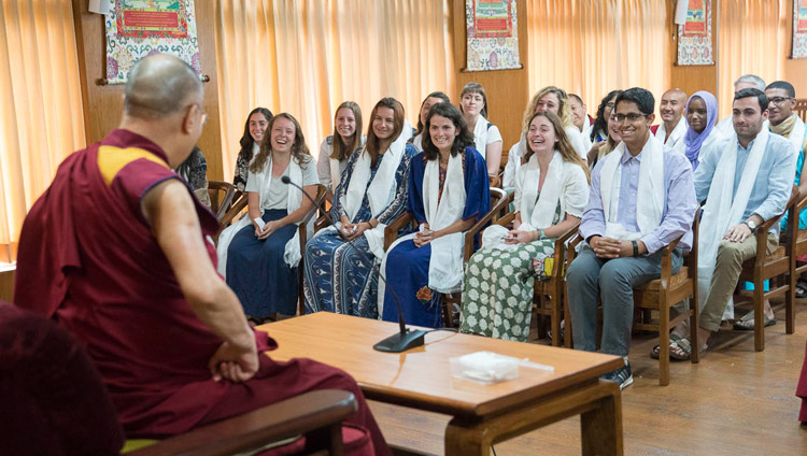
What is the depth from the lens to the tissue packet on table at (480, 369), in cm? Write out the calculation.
Edge pixels: (450, 368), (519, 368)
Real size parallel to the image plane: about 17.1 cm
Apparent size = 519 - 450 = 69 px
Focal length: about 880 px
Depth = focal length * real size / apparent size = 880 * 17.1 / 69 = 218.1 cm
